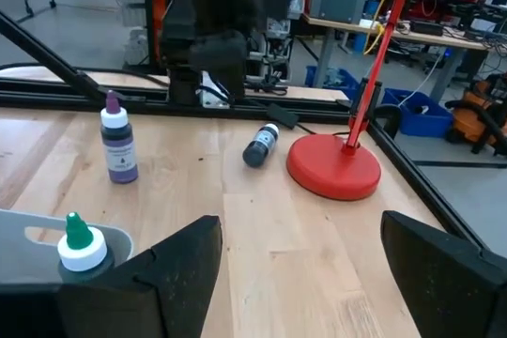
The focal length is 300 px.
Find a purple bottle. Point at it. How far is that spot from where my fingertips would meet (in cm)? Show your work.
Where the fingertips would meet: pixel (302, 223), depth ≈ 10.9 cm
Purple bottle: pixel (117, 141), depth ≈ 35.0 cm
Ahead = object depth − fingertip depth = 35.0 − 10.9 = 24.1 cm
Right of the fingertips ≈ -19.1 cm
Down from the fingertips ≈ -5.4 cm
Straight-line distance = √(ahead² + right² + down²) = √(24.1² + (-19.1)² + (-5.4)²) = 31.2 cm
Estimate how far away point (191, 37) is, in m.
0.467
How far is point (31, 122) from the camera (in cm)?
46.3
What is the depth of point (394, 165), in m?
0.521
